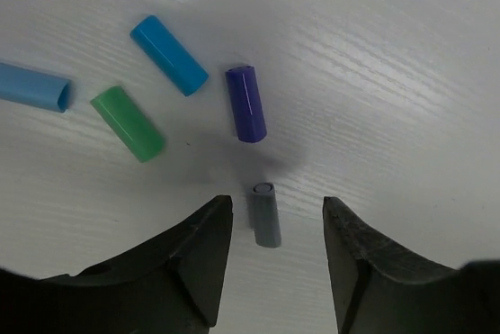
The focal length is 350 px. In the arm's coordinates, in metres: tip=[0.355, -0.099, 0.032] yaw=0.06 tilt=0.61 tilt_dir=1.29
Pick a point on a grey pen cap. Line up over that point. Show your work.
Grey pen cap: at (264, 213)
Where the gripper would land: (269, 188)
Offset right in the image ≈ -0.003 m
Offset up in the image ≈ -0.012 m
Image right, in the arm's axes = (cos(yaw), sin(yaw)) = (cos(0.06), sin(0.06)) = (0.998, 0.060)
Image up, in the arm's axes = (-sin(yaw), cos(yaw)) = (-0.060, 0.998)
Move = offset right * image right + offset up * image up = -0.003 * (0.998, 0.060) + (-0.012) * (-0.060, 0.998) = (-0.002, -0.012) m
Goal = tip + move = (0.355, -0.099) + (-0.002, -0.012) = (0.353, -0.111) m
Distance to move = sqrt((-0.002)^2 + (-0.012)^2) = 0.012 m
Lined up before the move (within 0.02 m)? 0.012 < 0.02, so yes
